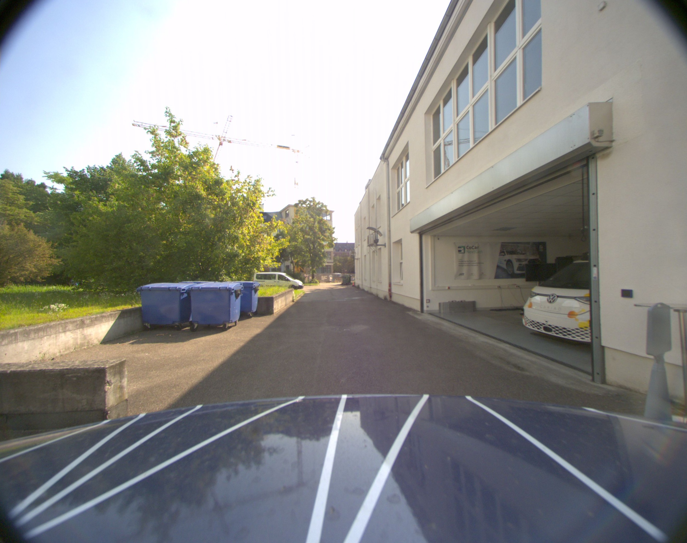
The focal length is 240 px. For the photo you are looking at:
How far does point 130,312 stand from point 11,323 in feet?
7.11

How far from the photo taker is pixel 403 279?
11.7m

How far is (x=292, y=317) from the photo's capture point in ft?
32.1

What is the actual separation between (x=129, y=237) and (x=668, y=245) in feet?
45.5

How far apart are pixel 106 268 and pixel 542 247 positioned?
58.4 feet

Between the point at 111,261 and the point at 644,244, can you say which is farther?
the point at 111,261

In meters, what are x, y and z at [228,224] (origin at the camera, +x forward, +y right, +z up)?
(10.80, -5.22, 2.20)

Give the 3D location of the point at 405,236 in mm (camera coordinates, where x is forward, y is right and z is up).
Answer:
(11134, 2809, 1744)

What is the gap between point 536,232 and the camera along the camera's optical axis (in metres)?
8.21

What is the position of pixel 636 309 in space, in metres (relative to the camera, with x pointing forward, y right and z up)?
(2.87, 3.47, -0.42)

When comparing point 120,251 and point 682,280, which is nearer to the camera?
point 682,280

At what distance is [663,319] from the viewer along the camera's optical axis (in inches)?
104

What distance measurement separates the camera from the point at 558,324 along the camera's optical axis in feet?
15.9

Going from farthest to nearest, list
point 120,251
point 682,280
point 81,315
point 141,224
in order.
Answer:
point 141,224, point 120,251, point 81,315, point 682,280

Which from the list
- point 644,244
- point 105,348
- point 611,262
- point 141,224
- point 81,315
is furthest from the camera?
point 141,224

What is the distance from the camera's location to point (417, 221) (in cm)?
886

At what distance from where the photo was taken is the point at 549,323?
200 inches

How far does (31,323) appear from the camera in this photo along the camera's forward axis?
5333 mm

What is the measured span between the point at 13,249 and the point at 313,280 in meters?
32.5

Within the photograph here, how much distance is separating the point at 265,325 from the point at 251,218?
6060mm

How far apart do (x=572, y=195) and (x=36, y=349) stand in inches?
384

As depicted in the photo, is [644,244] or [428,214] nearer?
[644,244]

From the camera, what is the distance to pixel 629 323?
9.54 ft
